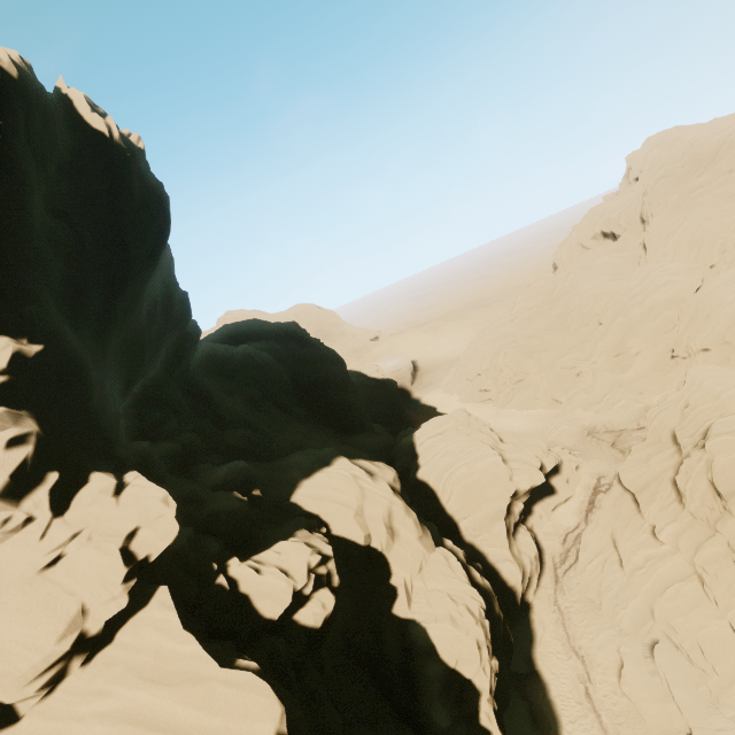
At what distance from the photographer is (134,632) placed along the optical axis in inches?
427

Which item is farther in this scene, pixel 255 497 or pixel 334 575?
pixel 255 497

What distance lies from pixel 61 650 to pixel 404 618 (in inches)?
561

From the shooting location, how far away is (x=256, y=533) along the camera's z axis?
16797 millimetres

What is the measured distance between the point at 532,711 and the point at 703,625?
36.5 feet

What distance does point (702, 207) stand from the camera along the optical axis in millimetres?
48094

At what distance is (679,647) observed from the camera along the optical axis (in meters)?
20.8

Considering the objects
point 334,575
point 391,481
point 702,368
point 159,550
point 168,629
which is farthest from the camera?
point 702,368

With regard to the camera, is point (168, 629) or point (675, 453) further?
point (675, 453)

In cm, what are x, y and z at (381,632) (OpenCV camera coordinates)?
(70, 1294, 1797)

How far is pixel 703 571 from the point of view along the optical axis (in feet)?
68.2

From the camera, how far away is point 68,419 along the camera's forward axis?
12938 mm

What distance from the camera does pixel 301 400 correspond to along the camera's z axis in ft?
133

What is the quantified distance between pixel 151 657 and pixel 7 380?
9160mm

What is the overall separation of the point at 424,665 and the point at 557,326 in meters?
48.7

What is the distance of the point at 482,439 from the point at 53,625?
1158 inches

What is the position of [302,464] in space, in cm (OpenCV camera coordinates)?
(-411, 615, 2328)

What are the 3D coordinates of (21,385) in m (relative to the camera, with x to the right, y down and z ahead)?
(-10.91, 0.56, 11.58)

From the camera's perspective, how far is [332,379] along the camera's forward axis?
139ft

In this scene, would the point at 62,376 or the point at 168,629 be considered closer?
the point at 168,629

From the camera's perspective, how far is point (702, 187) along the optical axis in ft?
164

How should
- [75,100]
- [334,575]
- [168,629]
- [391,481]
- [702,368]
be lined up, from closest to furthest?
[168,629], [334,575], [75,100], [391,481], [702,368]

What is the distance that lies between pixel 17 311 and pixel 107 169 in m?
9.11
